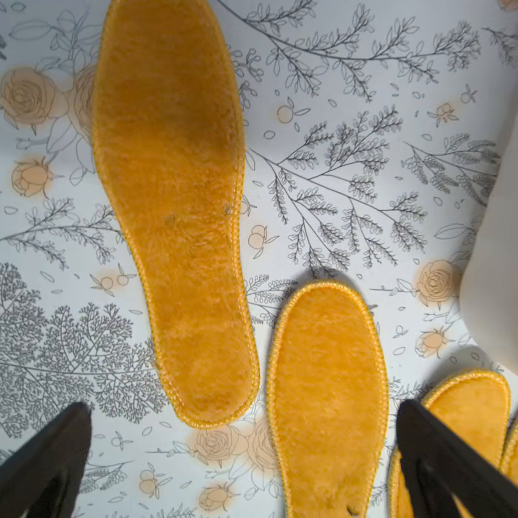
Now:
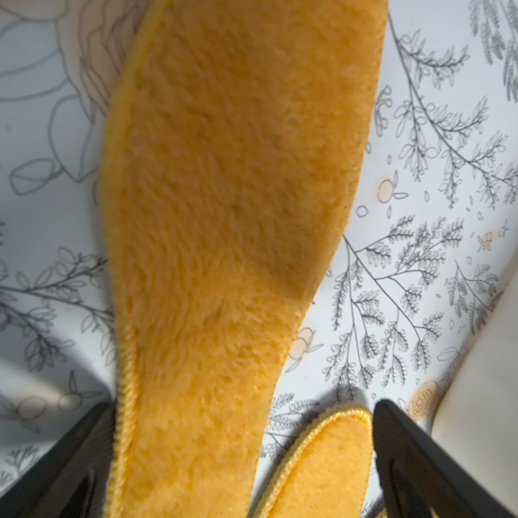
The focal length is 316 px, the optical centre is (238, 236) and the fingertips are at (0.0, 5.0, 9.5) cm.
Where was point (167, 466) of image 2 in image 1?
[174, 310]
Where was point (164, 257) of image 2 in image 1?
[130, 193]
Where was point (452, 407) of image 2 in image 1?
[470, 278]
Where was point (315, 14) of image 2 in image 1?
[167, 45]
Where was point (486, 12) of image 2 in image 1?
out of view
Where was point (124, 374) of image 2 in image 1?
[134, 257]
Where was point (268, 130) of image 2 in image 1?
[164, 114]
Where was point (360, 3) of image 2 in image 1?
[190, 23]
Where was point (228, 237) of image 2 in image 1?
[163, 177]
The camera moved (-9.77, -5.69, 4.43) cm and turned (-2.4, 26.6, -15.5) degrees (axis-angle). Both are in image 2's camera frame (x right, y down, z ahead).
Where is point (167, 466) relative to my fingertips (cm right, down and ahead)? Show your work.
Match in image 1: (174, 310)
Lens distortion: small
With the camera's turn undone = (174, 310) rotated by (2.4, -26.6, 15.5) degrees = (-28, 265)
Parallax in y = 265 - 466 = -201 px
Pixels from centre = 265 - 236 = 29 px
Depth = (focal length * move down - pixels from centre * move ahead) / parallax = (316 * (-5.69) - 29 * 4.43) / (-201) = (-1798.04 - 128.47) / (-201) = -1926.51 / (-201) = 9.6 cm
Right of the camera ≈ -2.2 cm
Down from the camera ≈ 6.6 cm
From the fingertips = (right, down, depth) - fingertips = (-2.2, 6.6, 9.6) - (0.0, 5.0, 9.5) = (-2.2, 1.6, 0.1) cm
Between the fingers? maybe
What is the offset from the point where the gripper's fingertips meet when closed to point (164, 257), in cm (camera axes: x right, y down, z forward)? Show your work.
Match in image 1: (130, 193)
Lens distortion: small
With the camera's turn undone = (130, 193) rotated by (2.4, -26.6, 15.5) degrees = (-57, 101)
Parallax in x = -57 - 164 = -221 px
Pixels from centre = -57 - 238 = -295 px
Depth = (focal length * move right - pixels from centre * move ahead) / parallax = (316 * (-9.77) - (-295) * 4.43) / (-221) = (-3087.32 - (-1306.85)) / (-221) = -1780.47 / (-221) = 8.1 cm
Right of the camera = (x - centre x) * depth / focal length = (164 - 238) * 8.1 / 316 = -1.9 cm
Down from the camera = (y - centre y) * depth / focal length = (257 - 236) * 8.1 / 316 = 0.5 cm
From the fingertips = (right, down, depth) - fingertips = (-1.9, 0.5, 8.1) - (0.0, 5.0, 9.5) = (-1.9, -4.5, -1.4) cm
Between the fingers? no
